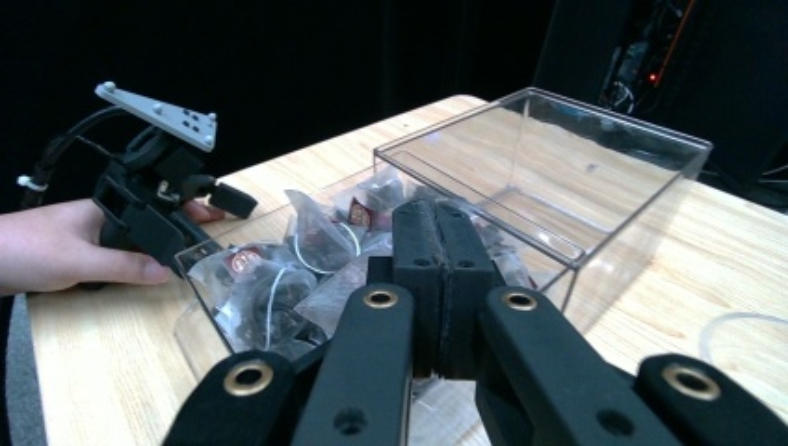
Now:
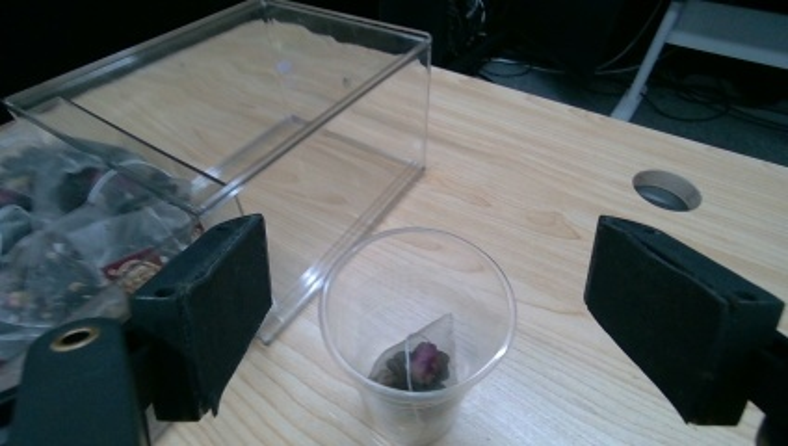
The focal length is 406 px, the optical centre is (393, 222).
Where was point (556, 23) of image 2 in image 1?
[714, 124]
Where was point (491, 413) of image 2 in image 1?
out of view
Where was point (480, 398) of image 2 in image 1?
out of view
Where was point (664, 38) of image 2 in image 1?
out of view
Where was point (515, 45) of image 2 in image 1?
hidden
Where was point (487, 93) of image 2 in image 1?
[701, 194]
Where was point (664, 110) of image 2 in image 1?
out of view
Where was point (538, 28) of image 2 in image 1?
[689, 127]
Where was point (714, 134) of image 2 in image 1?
out of view
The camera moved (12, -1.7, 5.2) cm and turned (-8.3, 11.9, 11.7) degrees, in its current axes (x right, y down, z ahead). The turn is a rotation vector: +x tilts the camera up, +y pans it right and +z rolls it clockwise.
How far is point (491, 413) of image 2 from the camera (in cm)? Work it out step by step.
In image 1: out of view, so can't triangulate
Depth ~ 20.7 cm
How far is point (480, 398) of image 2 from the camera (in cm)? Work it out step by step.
In image 1: out of view, so can't triangulate
Depth ~ 21.2 cm
